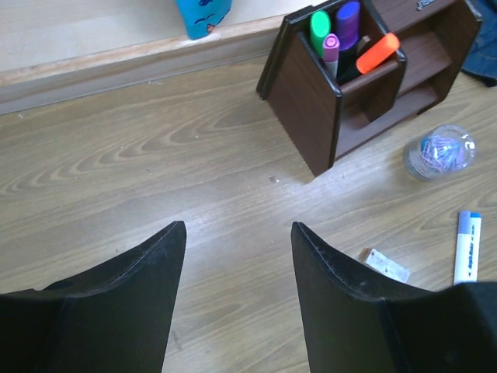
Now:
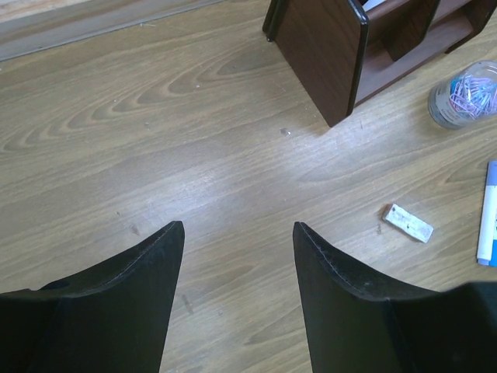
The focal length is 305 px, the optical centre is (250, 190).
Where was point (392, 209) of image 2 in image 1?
[371, 253]
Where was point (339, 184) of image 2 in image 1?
[323, 229]
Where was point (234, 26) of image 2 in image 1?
[232, 86]
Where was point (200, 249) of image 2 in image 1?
[192, 286]
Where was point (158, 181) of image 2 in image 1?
[156, 221]
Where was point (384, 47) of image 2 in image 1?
[361, 110]
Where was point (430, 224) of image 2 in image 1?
[407, 268]
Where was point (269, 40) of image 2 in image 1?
[261, 98]
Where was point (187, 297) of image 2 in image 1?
[177, 333]
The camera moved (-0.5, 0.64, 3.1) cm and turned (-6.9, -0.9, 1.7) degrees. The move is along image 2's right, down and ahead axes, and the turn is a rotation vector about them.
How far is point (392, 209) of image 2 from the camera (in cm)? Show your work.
In image 1: (371, 253)
Lens distortion: small
Without the rotation = (371, 253) rotated by (6.9, 0.9, -1.7) degrees = (376, 212)
Parallax in x = 376 − 392 = -16 px
Pixels from centre = 376 − 250 = 126 px
Depth = (focal length × move right − pixels from centre × move ahead) ÷ parallax = (305 × (-0.5) − 126 × 3.1) ÷ (-16) = (-152.5 − 390.6) ÷ (-16) = -543.1 ÷ (-16) = 33.9 cm
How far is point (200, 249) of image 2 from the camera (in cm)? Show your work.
In image 1: (192, 286)
Lens distortion: small
Without the rotation = (192, 286) rotated by (6.9, 0.9, -1.7) degrees = (201, 248)
Parallax in x = 201 − 200 = 1 px, too small to triangulate
Depth ≈ 32.3 cm
